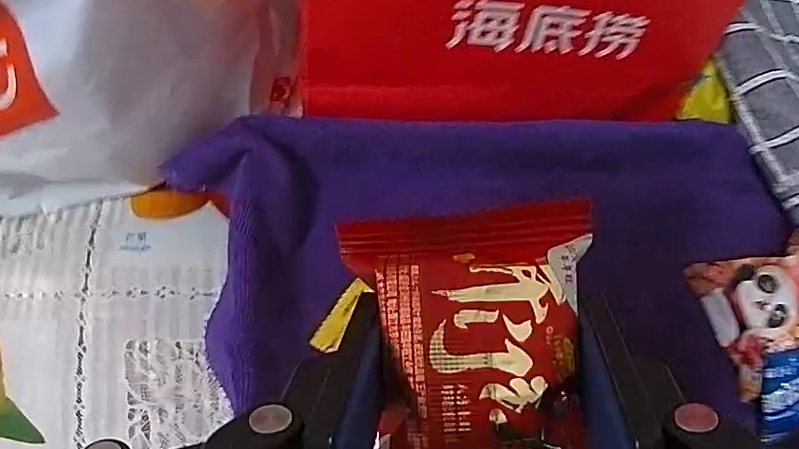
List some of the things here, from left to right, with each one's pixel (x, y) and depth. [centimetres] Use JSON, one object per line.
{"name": "yellow package", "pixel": [327, 337], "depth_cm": 22.9}
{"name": "yellow package", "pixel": [707, 99], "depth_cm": 34.5}

